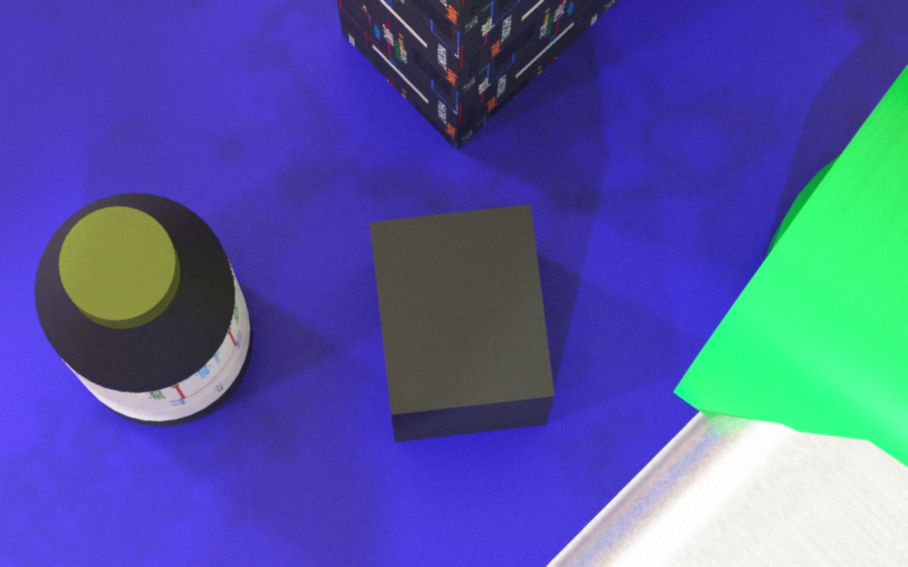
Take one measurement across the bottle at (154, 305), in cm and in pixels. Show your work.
Actual size ≈ 5.2 cm
Edge pixels: (58, 354), (231, 268)
Size in pixels = √((231 − 58)² + (354 − 268)²) = 193 px
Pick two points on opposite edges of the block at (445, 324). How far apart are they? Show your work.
Actual size ≈ 4.6 cm
Edge pixels: (381, 332), (543, 313)
Size in pixels = √((543 − 381)² + (332 − 313)²) = 163 px
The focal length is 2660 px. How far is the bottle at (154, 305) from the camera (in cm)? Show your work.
Depth = focal length × actual size / size in pixels = 2660 × 5.2 / 193 = 71.7 cm
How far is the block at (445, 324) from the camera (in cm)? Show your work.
Depth = focal length × actual size / size in pixels = 2660 × 4.6 / 163 = 75.1 cm
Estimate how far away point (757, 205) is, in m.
0.81
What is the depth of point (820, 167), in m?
0.81
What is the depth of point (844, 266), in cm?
44.0
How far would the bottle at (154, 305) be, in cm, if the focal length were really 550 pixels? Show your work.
Depth = focal length × actual size / size in pixels = 550 × 5.2 / 193 = 14.8 cm
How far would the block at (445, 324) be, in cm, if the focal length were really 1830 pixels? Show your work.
Depth = focal length × actual size / size in pixels = 1830 × 4.6 / 163 = 51.6 cm
